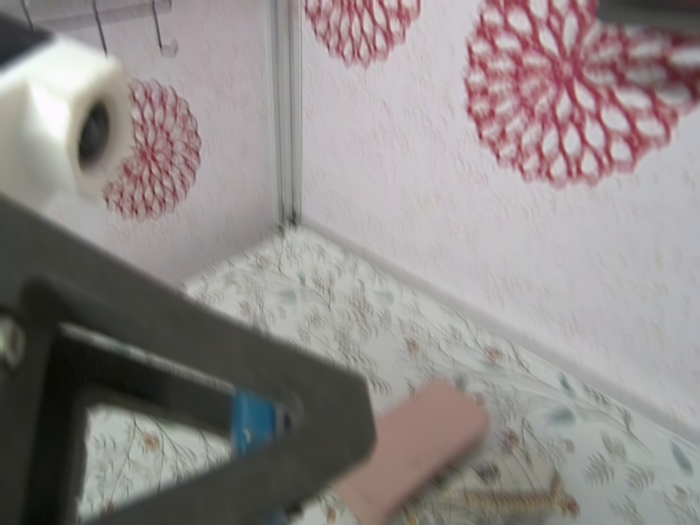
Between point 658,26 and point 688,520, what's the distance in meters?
~0.371 m
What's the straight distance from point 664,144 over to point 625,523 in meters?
Close to 0.313 m.
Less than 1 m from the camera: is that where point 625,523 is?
Yes.
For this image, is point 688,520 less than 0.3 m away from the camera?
No.
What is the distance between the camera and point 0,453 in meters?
Approximately 0.054 m.
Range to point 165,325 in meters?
It's 0.074 m away.
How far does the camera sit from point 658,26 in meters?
That's 0.358 m.
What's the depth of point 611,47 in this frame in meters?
Around 0.472 m.
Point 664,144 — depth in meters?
Close to 0.472 m.
